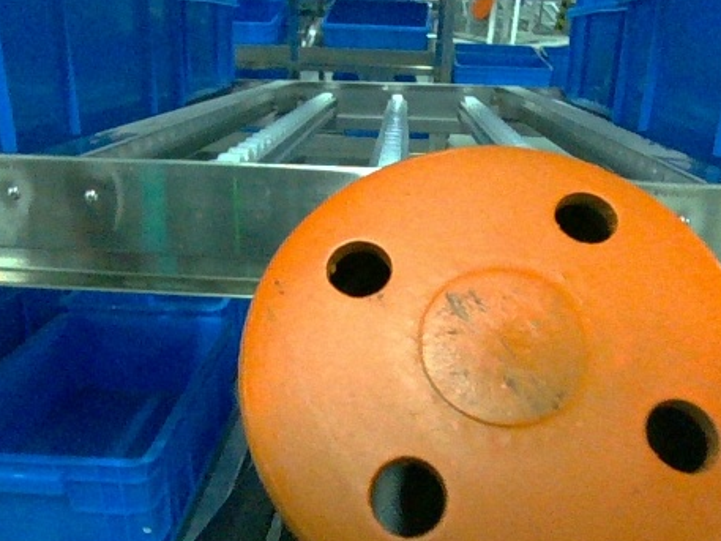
Between the orange cap at (x=504, y=417) and the spot at pixel (x=171, y=429), the one that comes first in depth is the orange cap at (x=504, y=417).
Between the spot at pixel (x=177, y=85) and the spot at pixel (x=497, y=442), the one lying at greater depth is the spot at pixel (x=177, y=85).
The scene depth at the spot at pixel (x=153, y=43) is 75.9 cm.
By my estimate, the spot at pixel (x=67, y=46) is 54.1 cm from the camera.
The picture puts the spot at pixel (x=540, y=532) at a depth of 6.7 cm.
